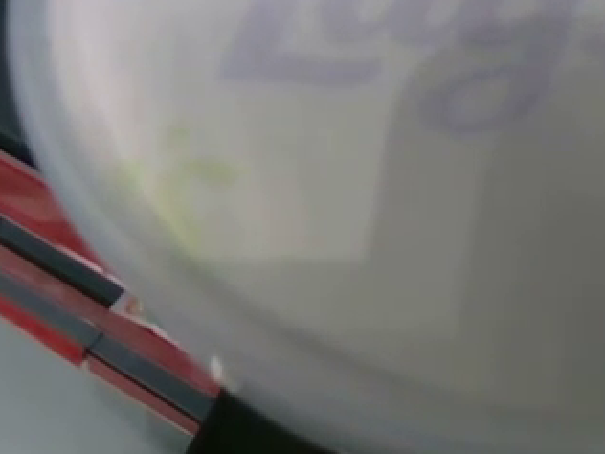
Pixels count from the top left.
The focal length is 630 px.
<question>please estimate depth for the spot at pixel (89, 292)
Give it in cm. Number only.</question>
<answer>78.3</answer>
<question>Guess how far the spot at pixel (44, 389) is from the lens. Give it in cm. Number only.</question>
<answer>122.4</answer>
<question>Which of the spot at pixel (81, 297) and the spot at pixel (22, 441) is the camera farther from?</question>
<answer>spot at pixel (22, 441)</answer>
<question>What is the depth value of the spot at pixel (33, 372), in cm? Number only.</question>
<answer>124.0</answer>
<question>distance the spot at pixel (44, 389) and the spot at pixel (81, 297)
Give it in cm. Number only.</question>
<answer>52.6</answer>
